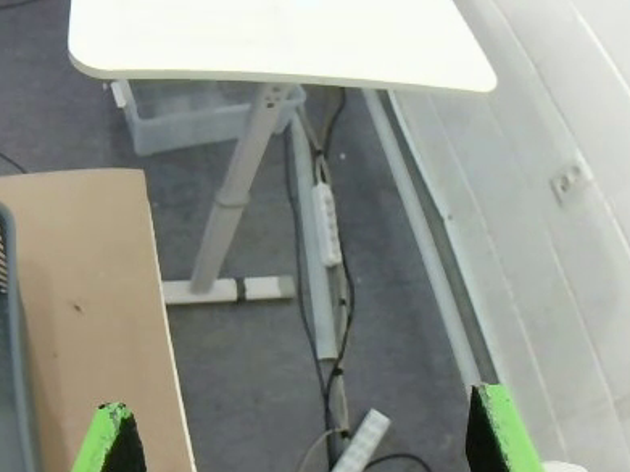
Q1. I need to know: is the surface at <63, 91> nearer the camera than the surface at <316, 456> is?
A. Yes
B. No
A1. B. No

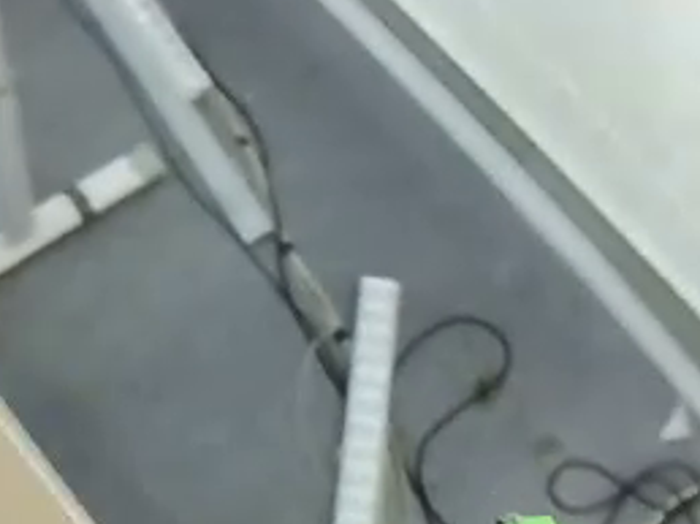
Q2. I need to know: is the surface at <188, 17> nearer the camera than the surface at <158, 370> is?
A. No
B. Yes
A2. A. No

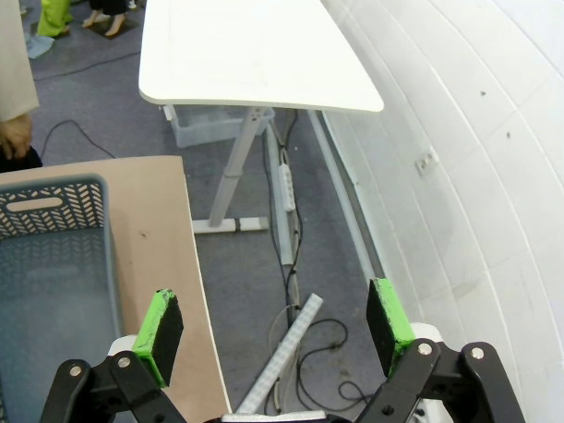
Q3. I need to know: is the surface at <438, 185> nearer the camera than the surface at <554, 359> is?
A. Yes
B. No
A3. B. No

